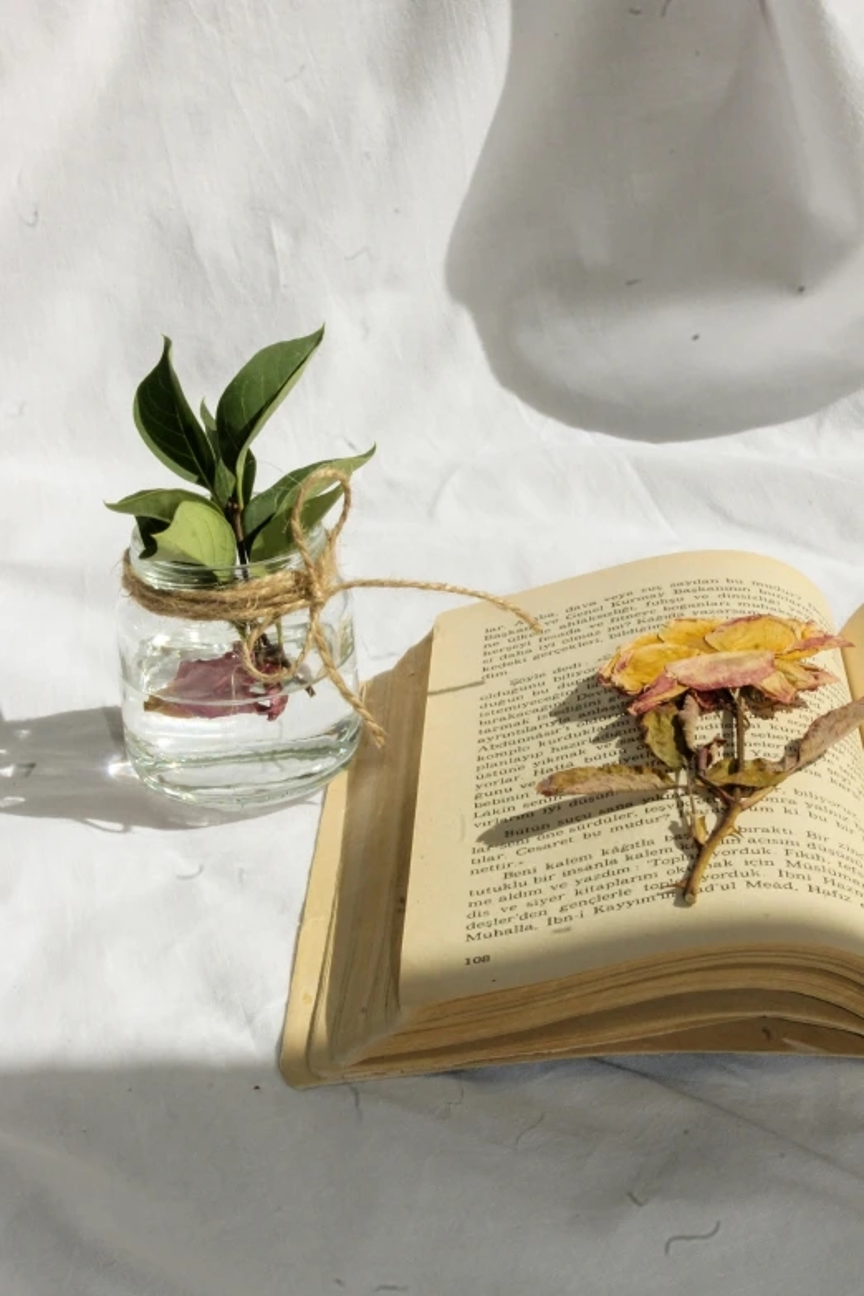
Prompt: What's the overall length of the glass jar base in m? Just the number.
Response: 0.061

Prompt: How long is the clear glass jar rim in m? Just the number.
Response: 0.050

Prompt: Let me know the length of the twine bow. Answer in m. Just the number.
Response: 0.111

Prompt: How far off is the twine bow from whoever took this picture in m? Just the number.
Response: 0.566

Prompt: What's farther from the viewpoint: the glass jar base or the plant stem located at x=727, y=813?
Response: glass jar base

